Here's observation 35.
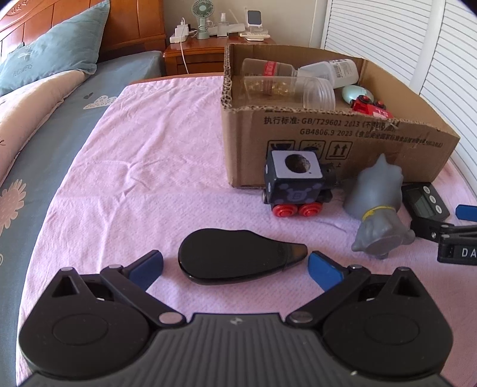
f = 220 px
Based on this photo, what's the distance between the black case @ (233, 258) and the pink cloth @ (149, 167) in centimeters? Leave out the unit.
12.7

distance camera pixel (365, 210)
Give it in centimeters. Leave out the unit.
14.4

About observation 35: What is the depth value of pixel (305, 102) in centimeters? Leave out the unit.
19.3

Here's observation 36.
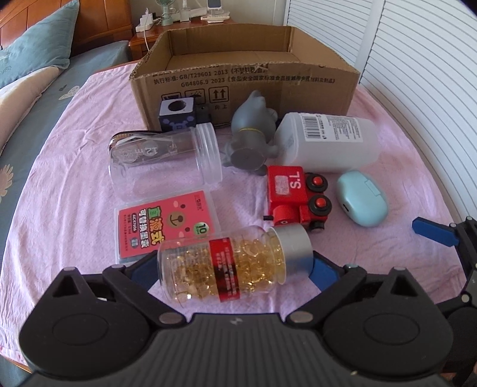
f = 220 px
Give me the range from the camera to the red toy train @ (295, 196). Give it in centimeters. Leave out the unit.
16.2

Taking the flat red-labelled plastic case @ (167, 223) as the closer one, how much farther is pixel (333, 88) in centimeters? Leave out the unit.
4.2

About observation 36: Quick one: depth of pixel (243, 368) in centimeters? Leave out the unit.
4.0

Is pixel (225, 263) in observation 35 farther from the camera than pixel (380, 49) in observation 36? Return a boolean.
false

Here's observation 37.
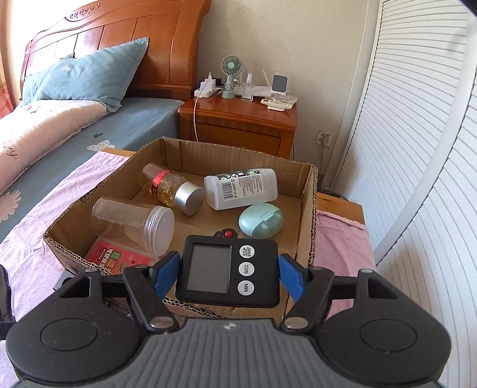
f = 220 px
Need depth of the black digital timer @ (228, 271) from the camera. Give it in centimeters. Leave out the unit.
12.2

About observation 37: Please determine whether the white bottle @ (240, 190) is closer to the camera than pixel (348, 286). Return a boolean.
false

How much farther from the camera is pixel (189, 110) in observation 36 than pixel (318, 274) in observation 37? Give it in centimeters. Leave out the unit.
10.0

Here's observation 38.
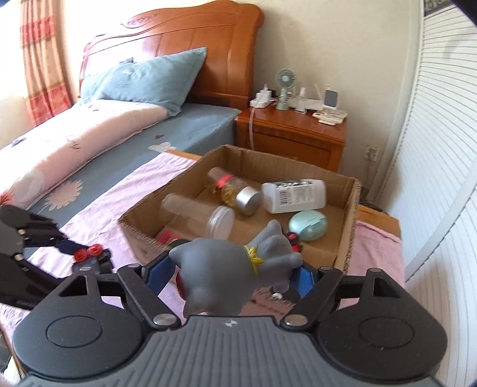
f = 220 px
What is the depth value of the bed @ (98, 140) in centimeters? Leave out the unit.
67.3

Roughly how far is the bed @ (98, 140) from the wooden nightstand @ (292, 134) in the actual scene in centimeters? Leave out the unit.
74.3

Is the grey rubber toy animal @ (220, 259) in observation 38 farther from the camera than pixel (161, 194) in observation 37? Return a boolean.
false

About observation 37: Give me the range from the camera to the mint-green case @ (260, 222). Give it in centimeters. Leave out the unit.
26.3

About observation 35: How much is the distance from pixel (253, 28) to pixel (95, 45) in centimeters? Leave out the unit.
69.4

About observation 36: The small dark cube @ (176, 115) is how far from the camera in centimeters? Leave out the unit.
18.6

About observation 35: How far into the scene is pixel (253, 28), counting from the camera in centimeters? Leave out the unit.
78.3

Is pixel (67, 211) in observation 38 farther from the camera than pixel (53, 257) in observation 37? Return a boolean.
true

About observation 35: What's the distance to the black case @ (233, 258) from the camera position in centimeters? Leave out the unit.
13.8

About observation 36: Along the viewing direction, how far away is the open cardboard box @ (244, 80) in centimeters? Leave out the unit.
19.6

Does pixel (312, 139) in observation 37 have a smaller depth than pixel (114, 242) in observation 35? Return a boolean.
false

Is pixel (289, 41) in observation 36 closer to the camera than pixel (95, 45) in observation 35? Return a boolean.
true

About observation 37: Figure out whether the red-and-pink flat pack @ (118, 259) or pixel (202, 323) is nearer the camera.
pixel (202, 323)

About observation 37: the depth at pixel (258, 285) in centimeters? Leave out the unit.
11.6

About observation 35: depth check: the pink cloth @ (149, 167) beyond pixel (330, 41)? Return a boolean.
false

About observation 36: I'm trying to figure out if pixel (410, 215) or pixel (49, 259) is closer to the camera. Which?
pixel (49, 259)

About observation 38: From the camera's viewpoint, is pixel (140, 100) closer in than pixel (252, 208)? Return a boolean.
false

